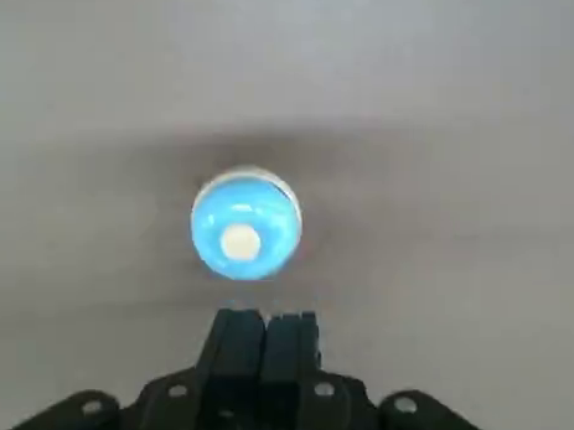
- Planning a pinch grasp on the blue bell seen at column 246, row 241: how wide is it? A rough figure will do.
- 6 centimetres
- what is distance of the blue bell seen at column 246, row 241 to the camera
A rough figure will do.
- 25 centimetres
